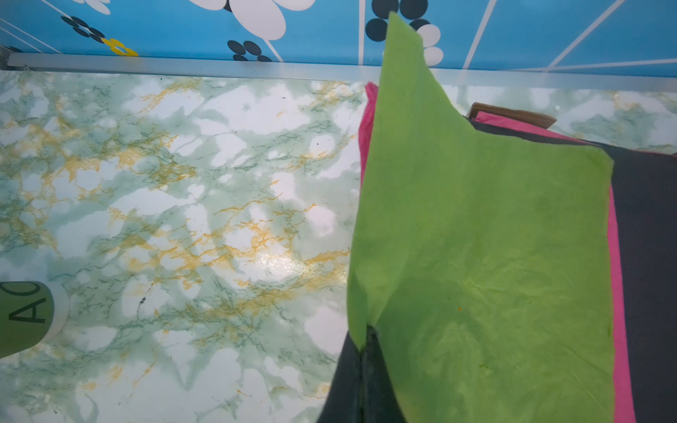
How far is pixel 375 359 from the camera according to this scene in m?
0.07

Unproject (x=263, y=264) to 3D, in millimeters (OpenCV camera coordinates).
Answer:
(-97, 58, 243)

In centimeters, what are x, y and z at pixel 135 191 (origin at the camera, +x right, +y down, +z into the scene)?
(-26.3, -1.4, 27.8)

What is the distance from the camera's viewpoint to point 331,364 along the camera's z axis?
8.68 inches

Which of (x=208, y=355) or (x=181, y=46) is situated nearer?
(x=208, y=355)

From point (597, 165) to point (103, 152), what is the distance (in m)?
0.50

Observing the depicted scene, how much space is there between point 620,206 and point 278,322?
0.28 meters

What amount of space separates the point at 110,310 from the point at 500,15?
18.95 inches

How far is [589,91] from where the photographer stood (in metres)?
0.22

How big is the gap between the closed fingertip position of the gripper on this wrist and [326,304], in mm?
143

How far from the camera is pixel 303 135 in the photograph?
0.845 feet

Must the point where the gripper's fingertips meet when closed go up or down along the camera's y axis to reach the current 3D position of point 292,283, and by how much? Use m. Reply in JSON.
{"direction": "down", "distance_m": 0.024}

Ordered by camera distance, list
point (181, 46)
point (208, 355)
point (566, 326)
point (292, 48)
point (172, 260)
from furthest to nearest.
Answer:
point (181, 46), point (292, 48), point (172, 260), point (208, 355), point (566, 326)

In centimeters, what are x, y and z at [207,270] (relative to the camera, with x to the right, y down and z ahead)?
(-16.0, 6.6, 25.1)

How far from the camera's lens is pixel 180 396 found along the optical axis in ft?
0.77

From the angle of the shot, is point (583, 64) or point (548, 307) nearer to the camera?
point (548, 307)

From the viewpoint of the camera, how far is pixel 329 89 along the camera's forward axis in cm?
26.1

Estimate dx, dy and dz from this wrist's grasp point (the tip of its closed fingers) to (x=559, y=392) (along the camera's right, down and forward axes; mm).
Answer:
(123, 57, 49)

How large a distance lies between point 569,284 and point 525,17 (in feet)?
0.68

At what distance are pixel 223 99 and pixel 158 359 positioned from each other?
0.28 m

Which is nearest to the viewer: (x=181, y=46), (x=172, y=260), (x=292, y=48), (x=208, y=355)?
(x=208, y=355)

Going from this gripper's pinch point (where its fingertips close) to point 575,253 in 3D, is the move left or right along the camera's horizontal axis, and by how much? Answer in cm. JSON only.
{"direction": "right", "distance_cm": 14.3}

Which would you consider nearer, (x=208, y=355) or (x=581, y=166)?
(x=581, y=166)

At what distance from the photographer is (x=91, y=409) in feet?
0.81

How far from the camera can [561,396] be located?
142 mm

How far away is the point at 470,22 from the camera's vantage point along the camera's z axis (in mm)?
217

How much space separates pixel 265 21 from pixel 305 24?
0.04 metres
